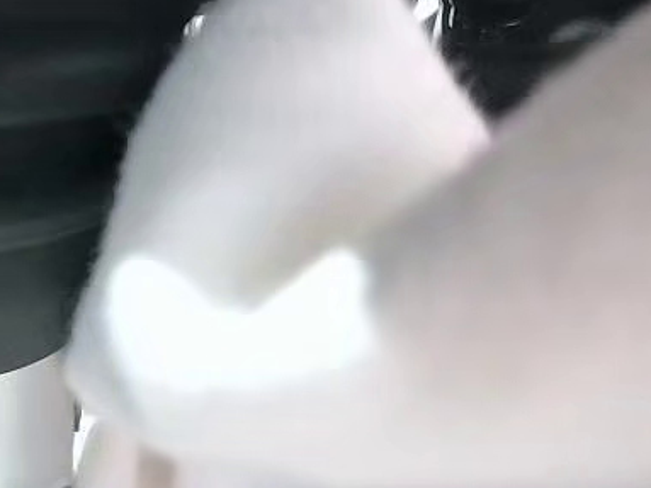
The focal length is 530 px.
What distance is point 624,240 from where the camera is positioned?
7.4 cm

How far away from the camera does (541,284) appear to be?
7.4 cm

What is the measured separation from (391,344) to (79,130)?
0.051 m

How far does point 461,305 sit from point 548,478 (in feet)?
0.095

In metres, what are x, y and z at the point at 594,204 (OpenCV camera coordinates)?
(0.037, -0.005, 0.075)

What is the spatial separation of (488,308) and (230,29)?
0.170ft

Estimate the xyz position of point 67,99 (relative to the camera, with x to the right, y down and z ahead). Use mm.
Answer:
(-32, -18, 65)

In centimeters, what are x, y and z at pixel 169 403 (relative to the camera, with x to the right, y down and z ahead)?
(-2.2, 2.2, 7.3)

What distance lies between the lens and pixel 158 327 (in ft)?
0.241

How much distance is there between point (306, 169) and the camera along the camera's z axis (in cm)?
7.7

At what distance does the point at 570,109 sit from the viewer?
0.077 meters

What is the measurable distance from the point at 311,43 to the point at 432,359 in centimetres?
4.7

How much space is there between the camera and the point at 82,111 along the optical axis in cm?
6.7

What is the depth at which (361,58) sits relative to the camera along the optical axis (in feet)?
0.254

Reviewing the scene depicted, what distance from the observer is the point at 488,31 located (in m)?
0.148

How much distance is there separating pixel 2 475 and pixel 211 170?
0.197 ft

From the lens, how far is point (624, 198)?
7.5 centimetres

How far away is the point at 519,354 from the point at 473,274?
0.013 meters
